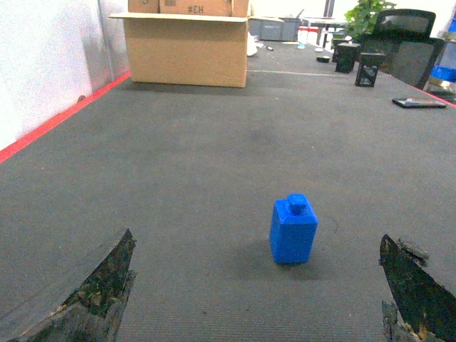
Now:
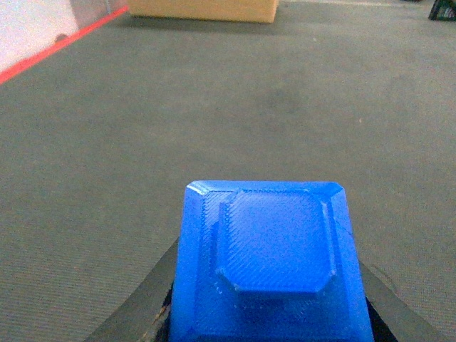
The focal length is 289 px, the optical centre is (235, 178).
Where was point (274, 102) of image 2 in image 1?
[255, 138]
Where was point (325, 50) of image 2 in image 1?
[285, 106]
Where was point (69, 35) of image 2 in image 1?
[87, 96]
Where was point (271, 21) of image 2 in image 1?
[243, 86]
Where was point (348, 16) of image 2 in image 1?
[299, 82]
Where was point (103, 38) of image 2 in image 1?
[116, 98]
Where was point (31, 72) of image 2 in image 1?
[70, 122]
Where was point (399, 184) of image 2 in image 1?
[338, 179]
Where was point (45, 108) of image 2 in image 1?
[92, 144]
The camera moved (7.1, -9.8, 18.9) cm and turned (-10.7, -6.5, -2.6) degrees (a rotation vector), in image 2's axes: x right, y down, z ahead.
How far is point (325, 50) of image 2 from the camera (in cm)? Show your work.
Same point in image 1: (285, 106)
Lens distortion: small
Corrected for the turn = (285, 106) rotated by (10.7, 6.5, 2.6) degrees = (329, 45)
Parallax in y = 45 − 50 = -5 px, too small to triangulate
Depth ≈ 70.3 cm
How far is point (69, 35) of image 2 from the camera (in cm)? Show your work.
Same point in image 1: (87, 96)
Lens distortion: small
Corrected for the turn = (87, 96) rotated by (10.7, 6.5, 2.6) degrees = (122, 33)
Parallax in x = 122 − 69 = 53 px
Pixels from centre = 122 − 235 = -113 px
Depth = (focal length × move right − pixels from centre × move ahead) / parallax = (289 × 7.1 − (-113) × 18.9) / 53 = (2051.9 − (-2135.7)) / 53 = 4187.6 / 53 = 79.0 cm
